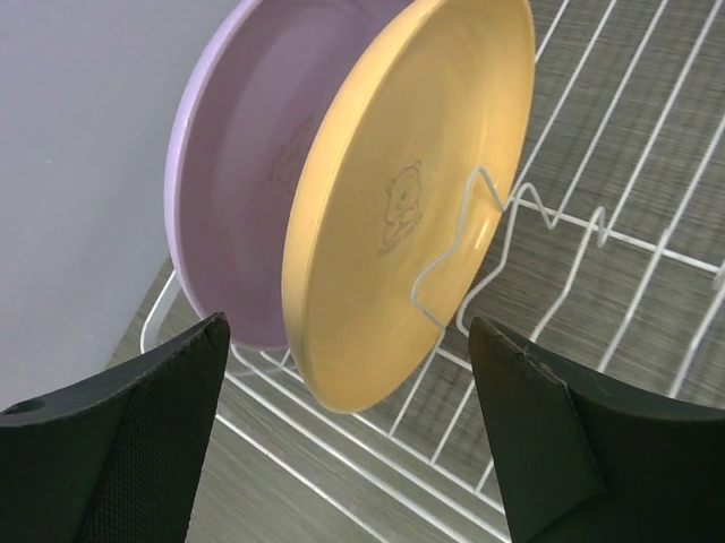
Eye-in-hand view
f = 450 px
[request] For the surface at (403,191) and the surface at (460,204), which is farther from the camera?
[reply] surface at (460,204)
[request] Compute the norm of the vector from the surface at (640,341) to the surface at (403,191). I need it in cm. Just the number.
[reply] 17
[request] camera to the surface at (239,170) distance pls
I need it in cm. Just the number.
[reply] 19
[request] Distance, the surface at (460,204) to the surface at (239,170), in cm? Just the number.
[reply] 13
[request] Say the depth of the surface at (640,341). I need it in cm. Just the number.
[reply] 26
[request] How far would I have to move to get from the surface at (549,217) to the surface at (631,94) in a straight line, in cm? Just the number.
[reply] 10
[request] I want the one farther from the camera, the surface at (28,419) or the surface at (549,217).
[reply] surface at (549,217)
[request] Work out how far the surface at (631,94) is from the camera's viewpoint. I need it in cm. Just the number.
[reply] 30
